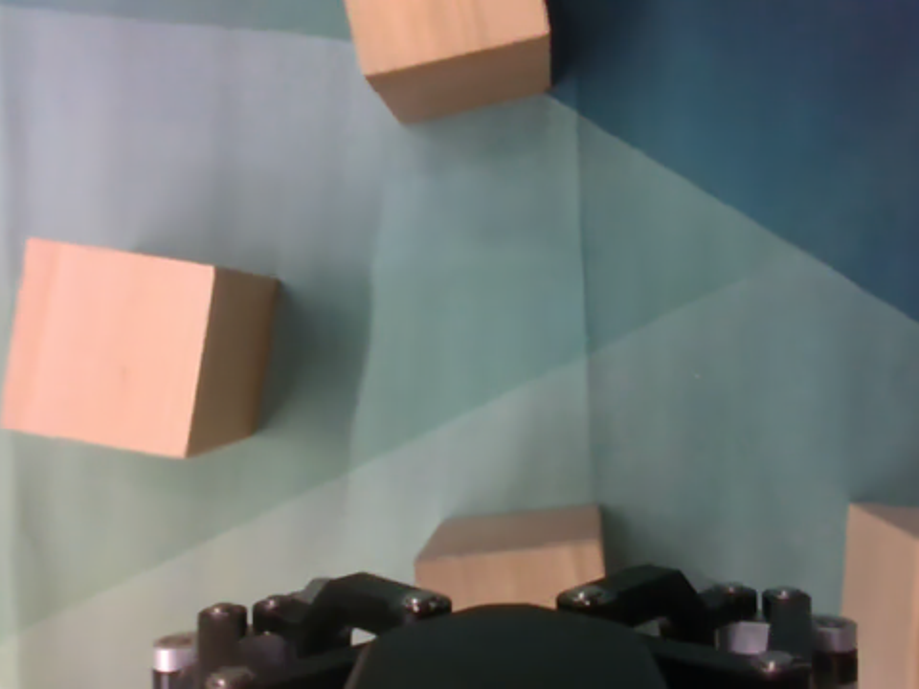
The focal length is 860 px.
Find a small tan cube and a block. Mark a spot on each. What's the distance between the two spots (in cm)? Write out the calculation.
Small tan cube: pixel (502, 557), depth ≈ 26.2 cm
Block: pixel (140, 332), depth ≈ 26.4 cm
Gap in the image plane ≈ 12.9 cm
Depth gap = 26.4 - 26.2 = 0.2 cm
Total distance = sqrt(gap in the image plane^2 + depth gap^2) = sqrt(12.9^2 + 0.2^2) = 12.9 cm
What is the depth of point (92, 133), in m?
0.324
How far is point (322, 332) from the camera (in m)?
0.321
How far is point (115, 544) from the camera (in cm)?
32.3
